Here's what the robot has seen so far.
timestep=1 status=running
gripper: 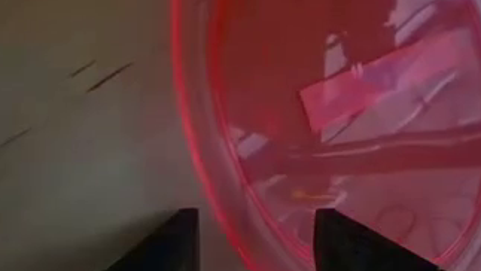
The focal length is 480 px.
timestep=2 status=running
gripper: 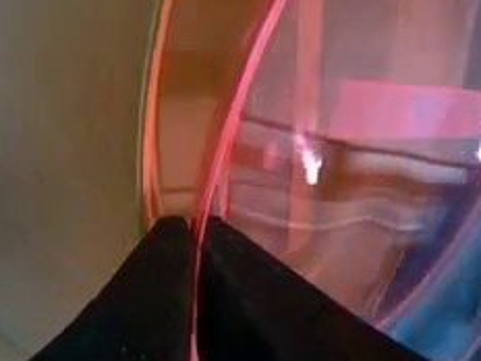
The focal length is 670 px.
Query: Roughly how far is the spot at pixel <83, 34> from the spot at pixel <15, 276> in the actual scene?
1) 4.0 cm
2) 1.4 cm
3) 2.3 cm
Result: 1
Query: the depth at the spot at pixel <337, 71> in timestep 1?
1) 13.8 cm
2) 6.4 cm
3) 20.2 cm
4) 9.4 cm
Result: 1
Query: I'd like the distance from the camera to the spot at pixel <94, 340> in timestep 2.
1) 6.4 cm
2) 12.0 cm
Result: 1
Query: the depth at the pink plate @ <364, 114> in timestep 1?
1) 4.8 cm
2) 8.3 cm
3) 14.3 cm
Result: 3
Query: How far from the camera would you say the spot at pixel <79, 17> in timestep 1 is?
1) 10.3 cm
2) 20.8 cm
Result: 1
